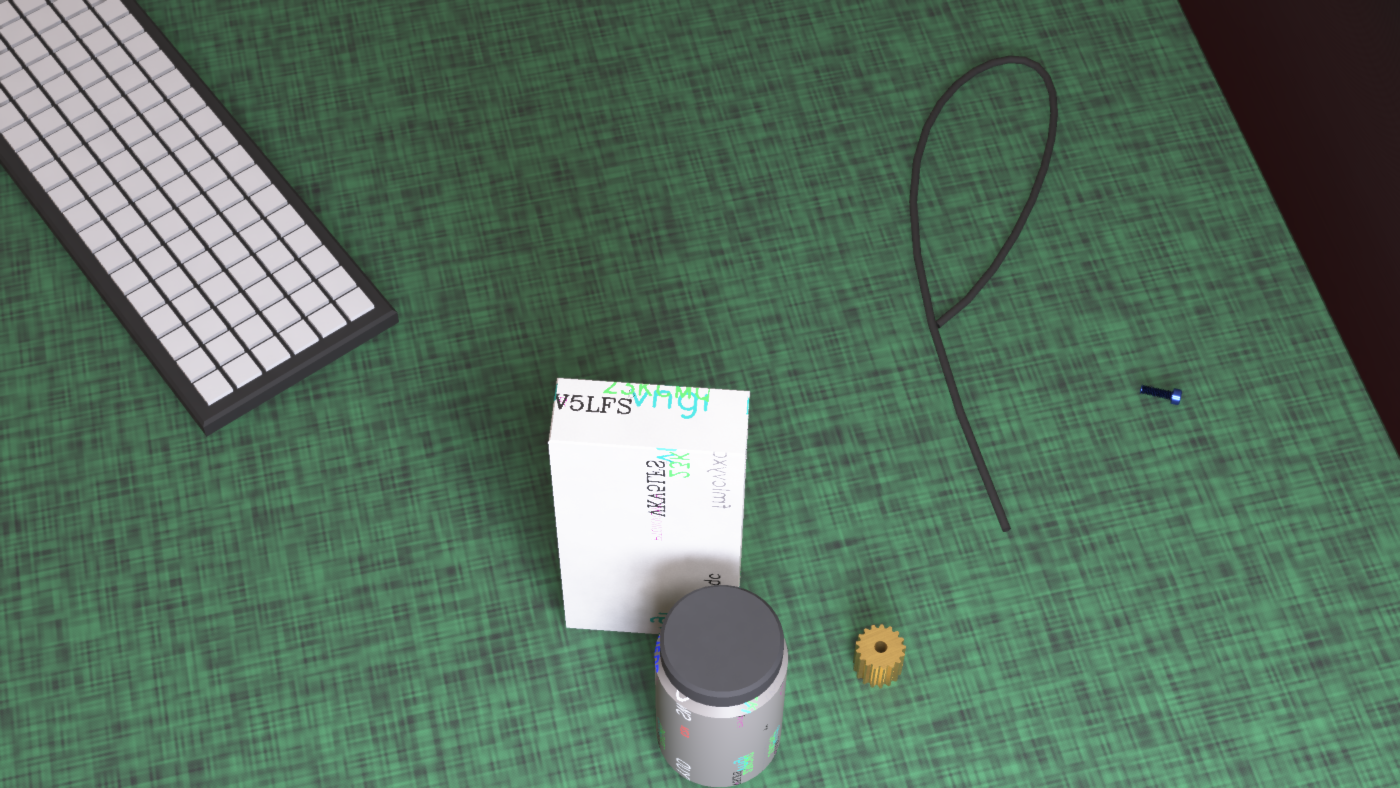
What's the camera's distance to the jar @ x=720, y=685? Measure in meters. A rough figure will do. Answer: 1.0 m
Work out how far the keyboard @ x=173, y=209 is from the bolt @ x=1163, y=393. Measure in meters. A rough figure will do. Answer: 0.6 m
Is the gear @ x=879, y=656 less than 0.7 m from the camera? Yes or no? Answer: No
